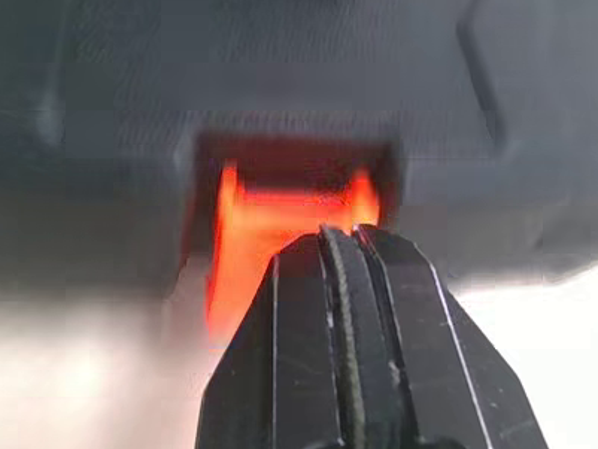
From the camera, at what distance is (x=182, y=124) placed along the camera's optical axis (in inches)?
3.71

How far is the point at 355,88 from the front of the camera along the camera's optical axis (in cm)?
10.6

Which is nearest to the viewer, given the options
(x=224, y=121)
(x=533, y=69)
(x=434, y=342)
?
(x=434, y=342)

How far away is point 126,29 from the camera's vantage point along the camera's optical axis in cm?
10.0

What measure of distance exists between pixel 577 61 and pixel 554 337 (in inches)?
2.55

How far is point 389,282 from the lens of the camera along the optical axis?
2.79 inches

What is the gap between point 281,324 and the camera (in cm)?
6.7

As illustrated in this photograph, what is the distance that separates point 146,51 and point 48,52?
17 mm

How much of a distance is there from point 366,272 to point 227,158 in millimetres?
36

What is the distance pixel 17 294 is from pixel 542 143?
11.1cm

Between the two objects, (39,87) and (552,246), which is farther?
(552,246)

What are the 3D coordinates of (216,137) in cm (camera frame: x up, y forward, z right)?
(1.4, 9.4, -1.3)

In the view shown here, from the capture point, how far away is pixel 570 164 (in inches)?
4.72

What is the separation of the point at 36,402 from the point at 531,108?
0.376ft

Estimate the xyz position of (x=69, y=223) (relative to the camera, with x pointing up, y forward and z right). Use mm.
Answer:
(0, 102, -40)

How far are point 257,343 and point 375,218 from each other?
0.154 ft

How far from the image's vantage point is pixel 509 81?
4.61 inches

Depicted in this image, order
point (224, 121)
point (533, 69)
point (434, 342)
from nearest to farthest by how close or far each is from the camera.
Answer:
point (434, 342) < point (224, 121) < point (533, 69)

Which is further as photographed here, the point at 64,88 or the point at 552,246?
the point at 552,246

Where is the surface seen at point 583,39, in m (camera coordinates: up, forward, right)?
(0.042, 0.130, 0.065)

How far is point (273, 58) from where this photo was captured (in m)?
0.104

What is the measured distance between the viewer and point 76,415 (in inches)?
4.58
